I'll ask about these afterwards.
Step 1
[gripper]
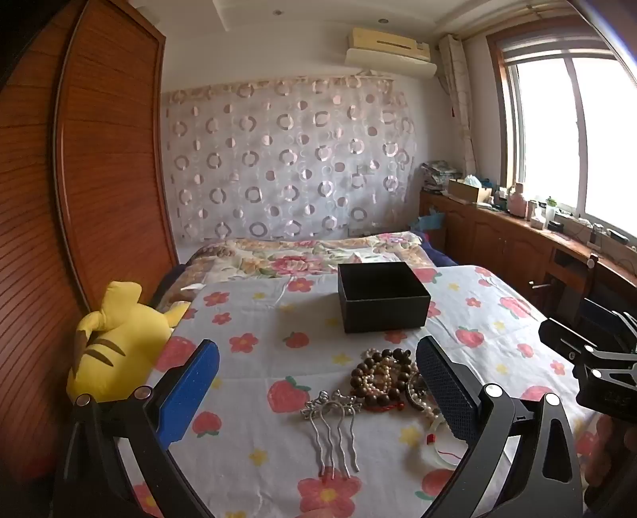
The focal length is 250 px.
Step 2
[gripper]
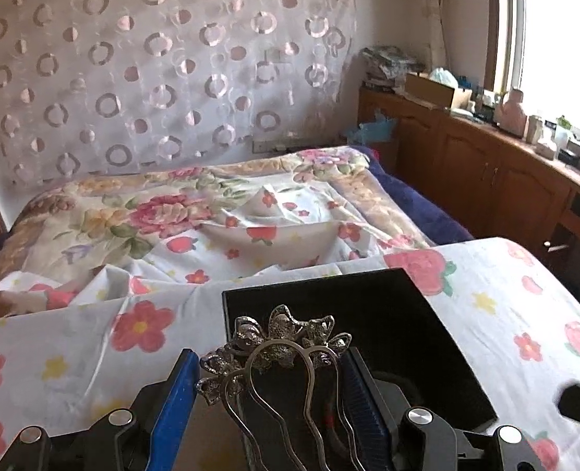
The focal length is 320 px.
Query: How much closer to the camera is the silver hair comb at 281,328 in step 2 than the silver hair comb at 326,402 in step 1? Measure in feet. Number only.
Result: 0.4
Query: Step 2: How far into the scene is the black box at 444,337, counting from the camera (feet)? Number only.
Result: 0.5
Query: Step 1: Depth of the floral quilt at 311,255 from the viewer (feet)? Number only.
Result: 4.3
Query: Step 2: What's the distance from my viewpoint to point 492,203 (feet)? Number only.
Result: 4.0
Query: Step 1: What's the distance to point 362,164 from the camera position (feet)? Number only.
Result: 6.5
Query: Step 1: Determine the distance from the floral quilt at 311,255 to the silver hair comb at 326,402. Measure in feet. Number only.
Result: 3.6
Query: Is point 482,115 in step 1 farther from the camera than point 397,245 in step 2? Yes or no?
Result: Yes.
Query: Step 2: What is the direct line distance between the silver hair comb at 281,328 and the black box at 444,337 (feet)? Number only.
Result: 0.3
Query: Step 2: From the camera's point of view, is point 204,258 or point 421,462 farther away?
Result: point 204,258
